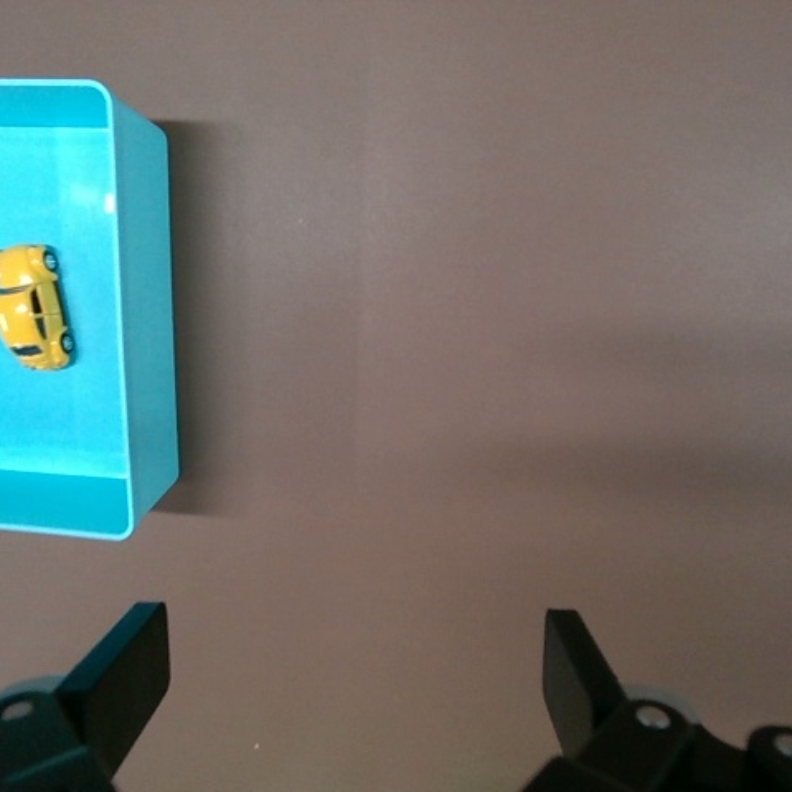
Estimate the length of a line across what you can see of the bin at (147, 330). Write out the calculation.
Physical size ≈ 32.3 cm
Opposite edges: (22, 80), (22, 530)
Apparent size = 530 − 80 = 450 px
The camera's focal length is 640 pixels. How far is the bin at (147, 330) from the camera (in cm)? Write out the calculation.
Distance = focal length × physical size / apparent size = 640 × 32.3 / 450 = 45.9 cm
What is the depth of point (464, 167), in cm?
49.0
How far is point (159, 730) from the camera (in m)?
0.637
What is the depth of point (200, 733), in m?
0.633
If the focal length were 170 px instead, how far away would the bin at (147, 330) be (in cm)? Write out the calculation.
Distance = focal length × physical size / apparent size = 170 × 32.3 / 450 = 12.2 cm
